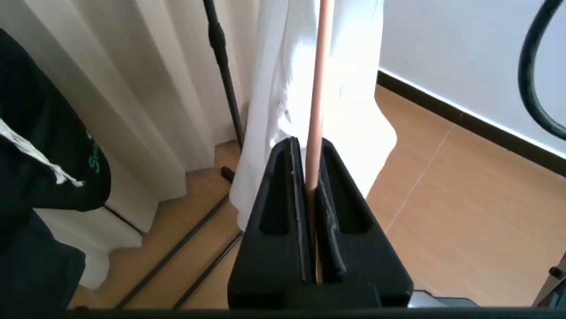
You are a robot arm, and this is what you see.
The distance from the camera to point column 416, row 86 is 1.509m.
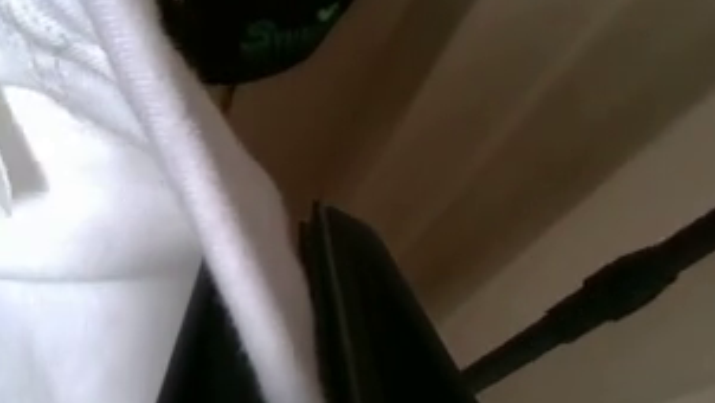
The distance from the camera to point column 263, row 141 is 1.096m.
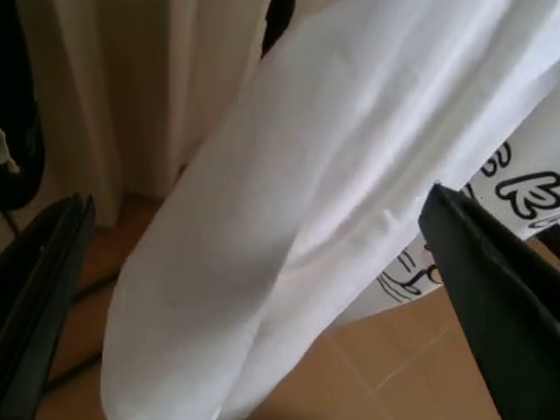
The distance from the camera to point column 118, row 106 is 0.944m.
